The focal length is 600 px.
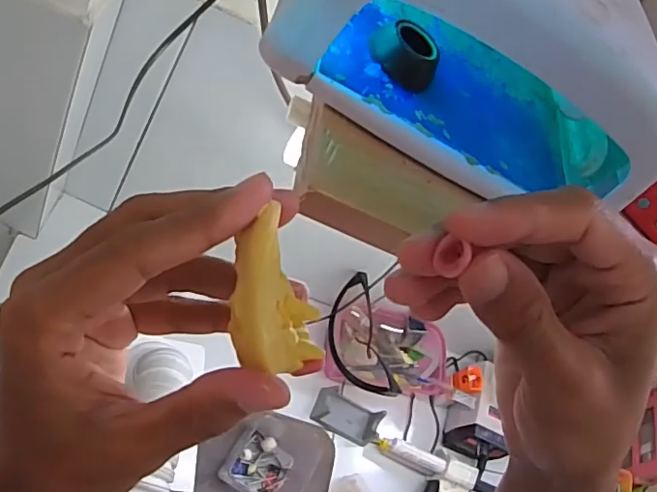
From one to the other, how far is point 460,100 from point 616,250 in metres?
0.14

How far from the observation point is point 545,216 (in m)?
0.16

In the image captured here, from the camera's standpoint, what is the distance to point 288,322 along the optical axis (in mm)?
177

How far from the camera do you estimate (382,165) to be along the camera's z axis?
250mm

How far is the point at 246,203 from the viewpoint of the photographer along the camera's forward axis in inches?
6.71

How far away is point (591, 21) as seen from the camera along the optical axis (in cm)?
20.5

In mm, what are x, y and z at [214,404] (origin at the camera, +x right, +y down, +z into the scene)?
(-31, 46, 166)

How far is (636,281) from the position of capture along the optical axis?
0.574 ft

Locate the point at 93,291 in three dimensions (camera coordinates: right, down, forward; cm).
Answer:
(-6.7, 1.4, 16.3)

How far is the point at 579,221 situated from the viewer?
0.546ft

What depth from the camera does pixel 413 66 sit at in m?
0.26

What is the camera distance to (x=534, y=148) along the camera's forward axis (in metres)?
0.30

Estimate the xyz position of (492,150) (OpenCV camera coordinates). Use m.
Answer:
(0.080, -0.043, 0.276)
